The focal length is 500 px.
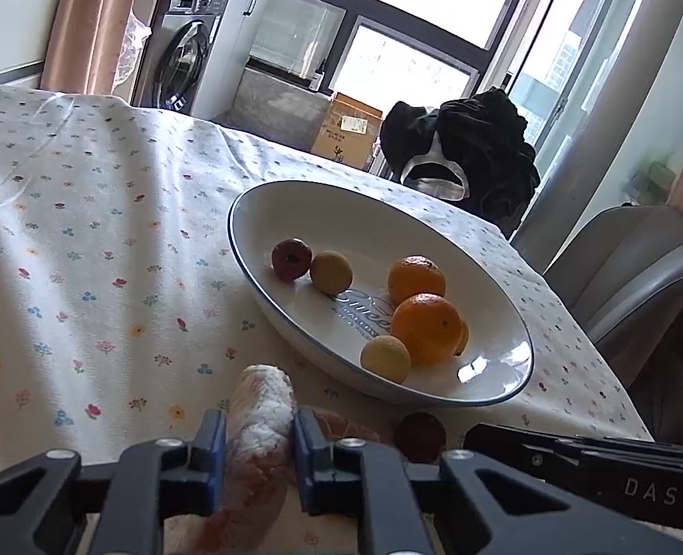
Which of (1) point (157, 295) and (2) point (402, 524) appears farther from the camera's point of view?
(1) point (157, 295)

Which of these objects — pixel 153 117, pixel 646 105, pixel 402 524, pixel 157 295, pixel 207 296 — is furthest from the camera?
pixel 646 105

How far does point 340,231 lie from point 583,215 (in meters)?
1.180

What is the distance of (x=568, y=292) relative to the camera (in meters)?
1.260

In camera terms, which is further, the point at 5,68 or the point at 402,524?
the point at 5,68

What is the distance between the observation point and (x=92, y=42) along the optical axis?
100.3 centimetres

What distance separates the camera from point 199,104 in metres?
2.210

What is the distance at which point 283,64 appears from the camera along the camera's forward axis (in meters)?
2.773

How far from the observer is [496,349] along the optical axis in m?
0.316

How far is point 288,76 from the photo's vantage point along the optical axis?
9.181ft

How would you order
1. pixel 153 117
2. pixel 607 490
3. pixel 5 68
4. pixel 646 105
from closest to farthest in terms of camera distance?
1. pixel 607 490
2. pixel 153 117
3. pixel 5 68
4. pixel 646 105

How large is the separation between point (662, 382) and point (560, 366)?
112.1cm

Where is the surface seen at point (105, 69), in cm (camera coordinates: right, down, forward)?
(-60.7, -57.0, 112.9)

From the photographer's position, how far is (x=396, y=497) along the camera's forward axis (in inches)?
3.08

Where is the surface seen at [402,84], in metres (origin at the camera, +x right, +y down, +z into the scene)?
(0.391, -1.154, 2.801)

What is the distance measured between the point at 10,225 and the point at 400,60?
285.0cm

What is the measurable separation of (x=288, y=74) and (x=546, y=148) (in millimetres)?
1781

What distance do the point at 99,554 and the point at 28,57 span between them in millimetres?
1208

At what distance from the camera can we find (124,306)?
9.17 inches

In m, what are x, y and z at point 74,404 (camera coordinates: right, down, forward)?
(-0.104, 0.050, 0.169)

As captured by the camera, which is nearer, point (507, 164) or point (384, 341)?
point (384, 341)

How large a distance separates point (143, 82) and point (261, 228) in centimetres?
151.0

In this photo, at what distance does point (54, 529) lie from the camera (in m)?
0.063
